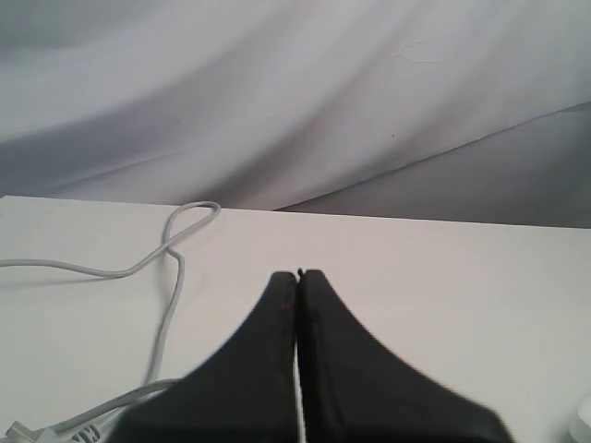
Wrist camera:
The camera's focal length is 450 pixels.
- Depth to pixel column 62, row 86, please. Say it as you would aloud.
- eighty-seven centimetres
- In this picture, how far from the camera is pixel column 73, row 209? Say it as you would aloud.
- sixty-eight centimetres
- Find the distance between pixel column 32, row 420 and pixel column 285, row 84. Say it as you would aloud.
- sixty-seven centimetres
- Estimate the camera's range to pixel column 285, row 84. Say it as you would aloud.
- eighty-seven centimetres
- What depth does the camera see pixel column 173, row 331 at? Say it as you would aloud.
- forty-four centimetres
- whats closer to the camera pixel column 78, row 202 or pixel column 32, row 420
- pixel column 32, row 420
